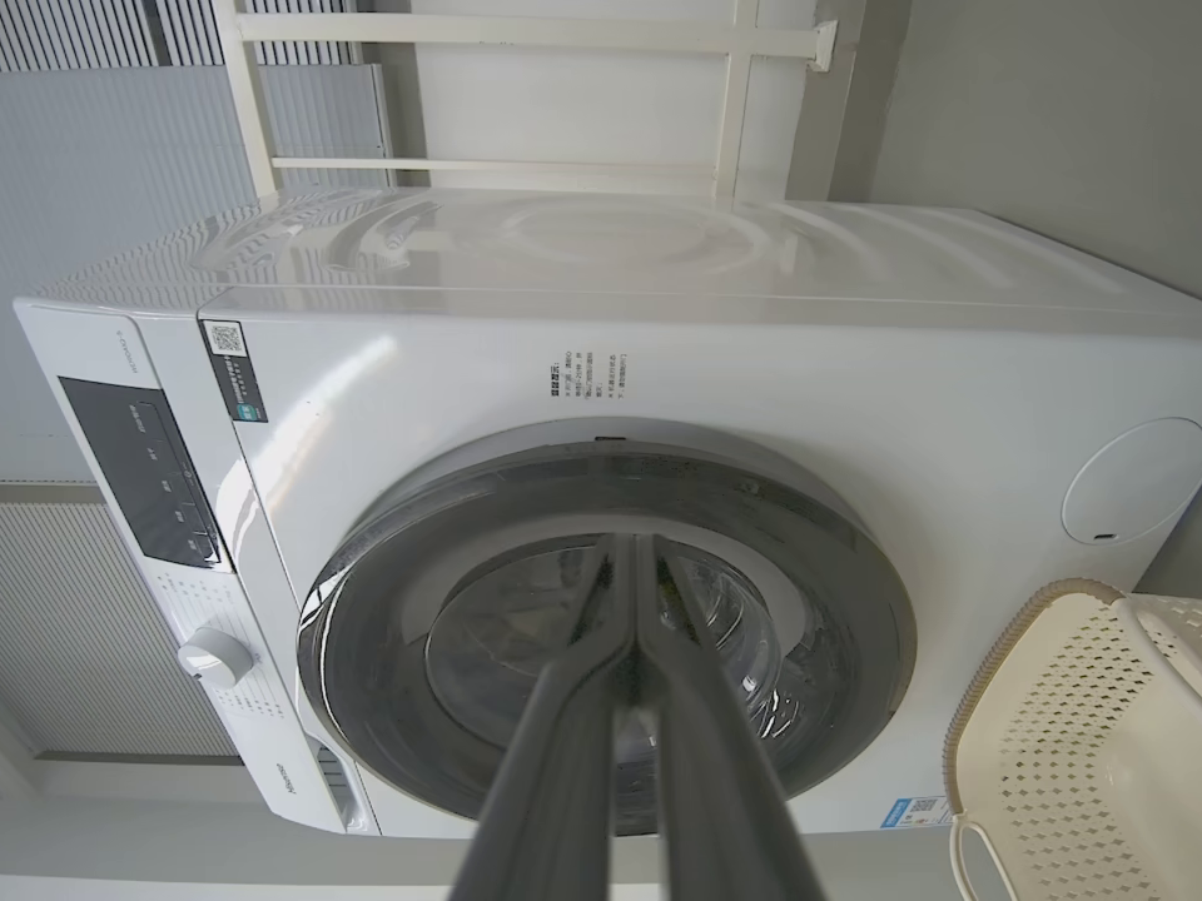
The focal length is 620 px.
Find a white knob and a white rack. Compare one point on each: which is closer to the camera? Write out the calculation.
White knob: pixel (213, 658), depth ~ 47.1 cm
White rack: pixel (736, 41), depth ~ 87.2 cm
Compare the depths: 47.1 < 87.2
Closer to the camera: white knob
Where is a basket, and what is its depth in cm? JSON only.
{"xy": [1182, 767], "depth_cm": 44.3}
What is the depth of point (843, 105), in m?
0.869
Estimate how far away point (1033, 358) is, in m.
0.345
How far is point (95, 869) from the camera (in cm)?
116.2
